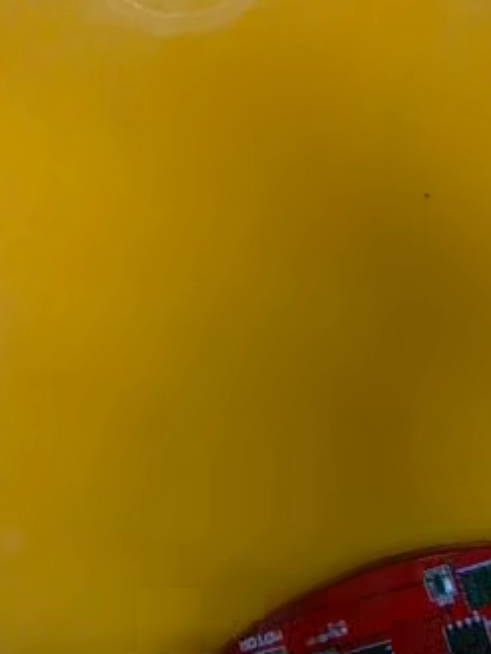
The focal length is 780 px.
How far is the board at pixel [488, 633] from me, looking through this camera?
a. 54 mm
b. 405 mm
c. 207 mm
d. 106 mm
d

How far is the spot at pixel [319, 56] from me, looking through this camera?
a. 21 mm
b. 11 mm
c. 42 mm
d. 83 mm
d

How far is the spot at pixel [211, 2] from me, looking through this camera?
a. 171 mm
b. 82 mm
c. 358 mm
b

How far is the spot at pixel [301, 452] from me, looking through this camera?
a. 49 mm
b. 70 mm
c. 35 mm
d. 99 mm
d

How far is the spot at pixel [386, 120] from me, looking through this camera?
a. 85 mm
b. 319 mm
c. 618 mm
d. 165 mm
a

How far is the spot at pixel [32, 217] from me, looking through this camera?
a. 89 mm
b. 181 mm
a

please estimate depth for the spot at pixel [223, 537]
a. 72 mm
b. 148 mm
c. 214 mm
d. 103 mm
d

